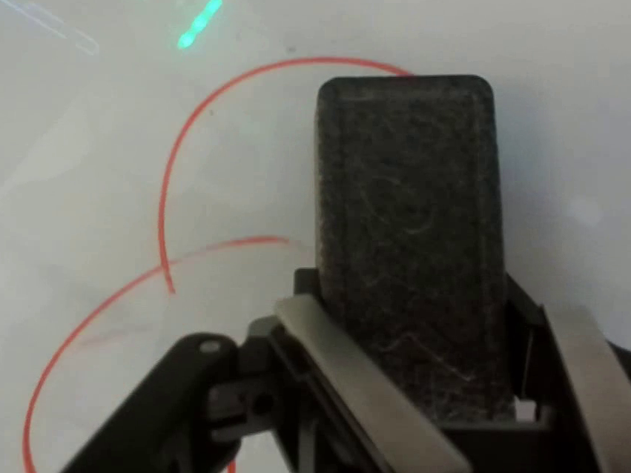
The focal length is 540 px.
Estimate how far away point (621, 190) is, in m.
0.175
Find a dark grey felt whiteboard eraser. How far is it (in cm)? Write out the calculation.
Position in the image: (411, 269)
Edges: (317, 255), (502, 244)
Size in pixels = √((502 − 317)² + (255 − 244)²) = 185 px
Physical size ≈ 4.8 cm
Depth = focal length × physical size / size in pixels = 540 × 4.8 / 185 = 14.0 cm
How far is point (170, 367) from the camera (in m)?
0.107
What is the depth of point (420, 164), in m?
0.141
